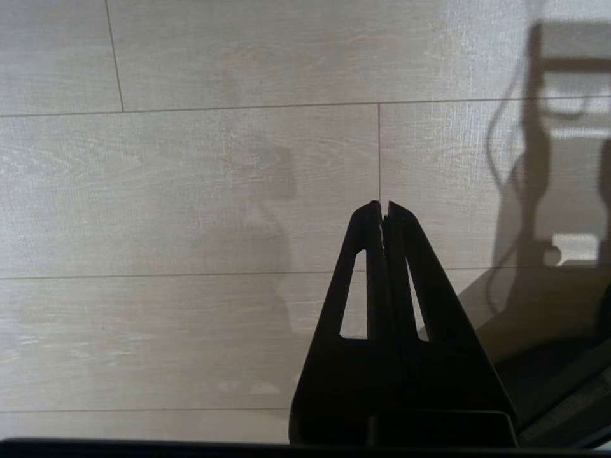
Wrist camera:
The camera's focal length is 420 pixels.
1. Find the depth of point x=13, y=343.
It's roughly 23.1in from the lens.
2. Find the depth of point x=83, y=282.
It's roughly 21.6in from the lens.
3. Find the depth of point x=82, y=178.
It's roughly 20.2in from the lens.
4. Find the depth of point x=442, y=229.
It's roughly 18.8in from the lens.
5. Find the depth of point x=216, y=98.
It's roughly 18.5in from the lens.
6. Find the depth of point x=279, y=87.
It's roughly 18.0in from the lens.
